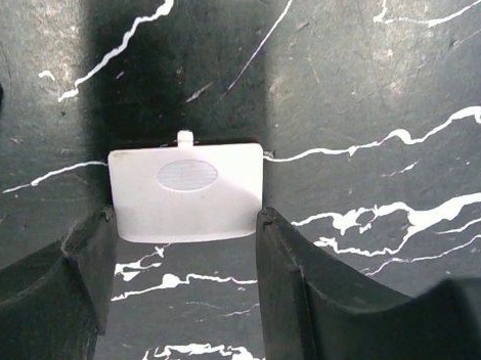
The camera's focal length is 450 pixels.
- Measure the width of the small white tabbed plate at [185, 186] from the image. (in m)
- The small white tabbed plate at [185, 186]: about 0.049 m.
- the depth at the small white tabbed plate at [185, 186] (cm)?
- Looks like 14.4 cm.
